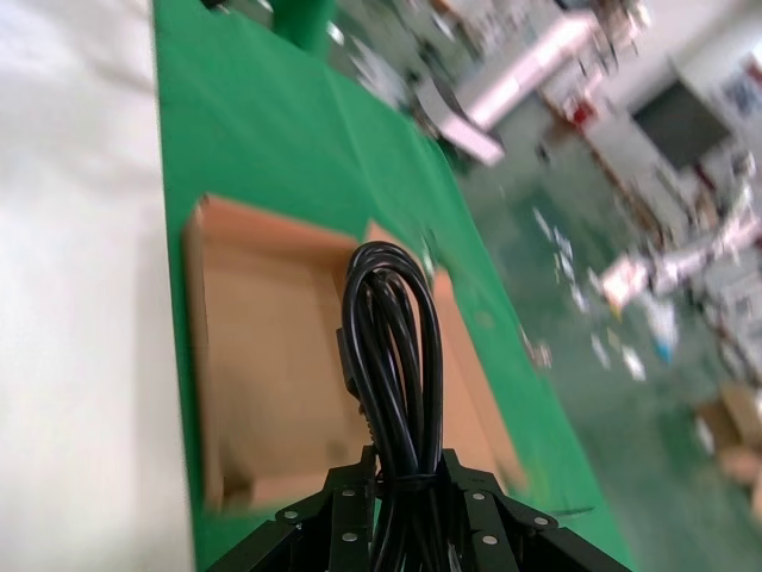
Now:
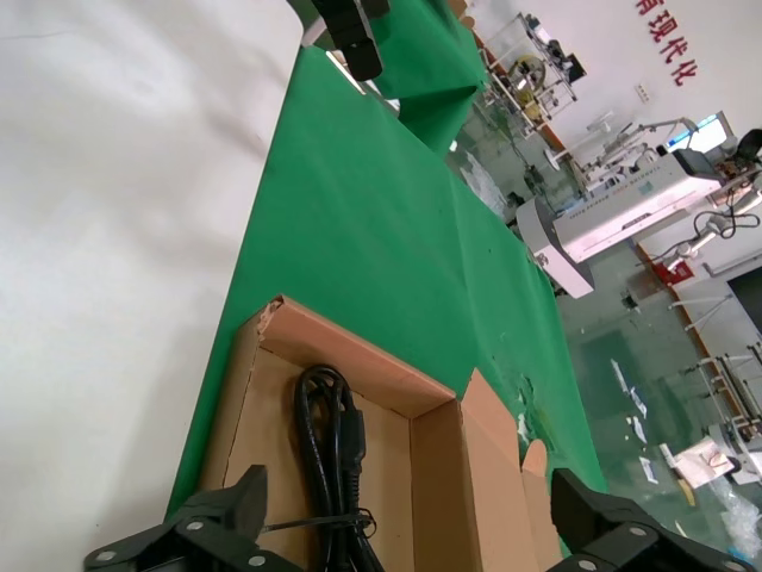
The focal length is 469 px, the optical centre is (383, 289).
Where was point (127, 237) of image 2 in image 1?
[74, 180]
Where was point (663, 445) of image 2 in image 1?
[591, 277]
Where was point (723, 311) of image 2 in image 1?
[628, 141]
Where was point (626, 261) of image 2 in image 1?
[536, 118]
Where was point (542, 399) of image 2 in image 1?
[443, 241]
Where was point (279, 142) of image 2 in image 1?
[163, 77]
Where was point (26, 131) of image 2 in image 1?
out of view
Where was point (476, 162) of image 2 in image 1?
[368, 50]
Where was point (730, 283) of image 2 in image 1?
[630, 115]
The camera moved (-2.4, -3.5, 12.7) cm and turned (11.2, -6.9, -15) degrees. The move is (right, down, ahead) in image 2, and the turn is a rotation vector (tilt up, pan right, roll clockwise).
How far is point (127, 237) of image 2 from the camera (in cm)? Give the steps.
Same point in image 1: (74, 180)
Lens distortion: small
With the camera's turn undone = (74, 180) rotated by (-11.2, 6.9, 15) degrees = (181, 215)
Disparity in x = 181 - 127 = 54 px
Pixels from centre = 181 - 383 = -202 px
Depth = (focal length · move right - pixels from centre · move ahead) / disparity = (469 · (-2.4) - (-202) · 12.7) / 54 = (-1125.6 - (-2565.4)) / 54 = 1439.8 / 54 = 26.7 cm
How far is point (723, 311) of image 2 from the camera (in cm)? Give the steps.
Same point in image 1: (628, 141)
Lens distortion: small
With the camera's turn undone = (628, 141) rotated by (-11.2, 6.9, 15) degrees = (716, 307)
Disparity in x = 716 - 723 = -7 px, too small to triangulate
Depth ≈ 557.9 cm
